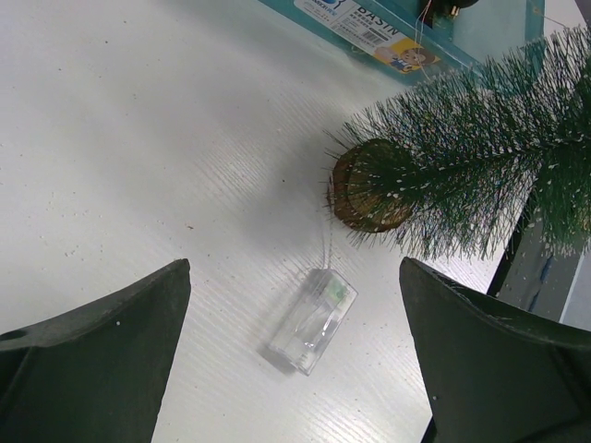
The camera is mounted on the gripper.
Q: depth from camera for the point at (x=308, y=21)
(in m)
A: about 0.296 meters
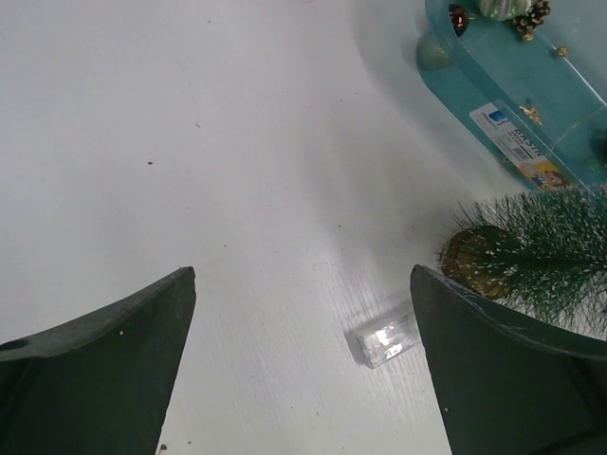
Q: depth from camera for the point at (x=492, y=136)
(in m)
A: about 0.391 meters
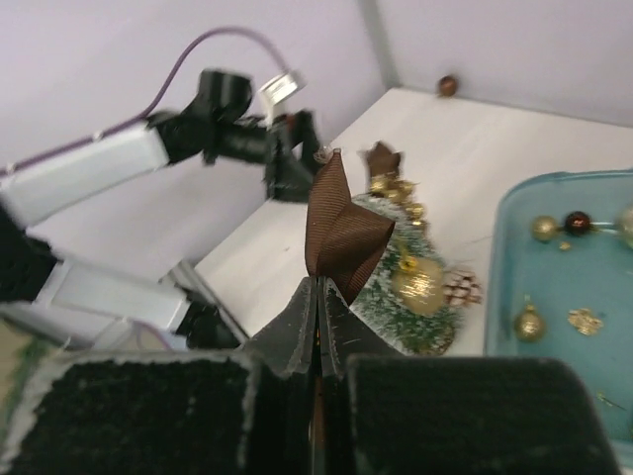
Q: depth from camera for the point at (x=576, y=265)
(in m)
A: about 0.536 meters
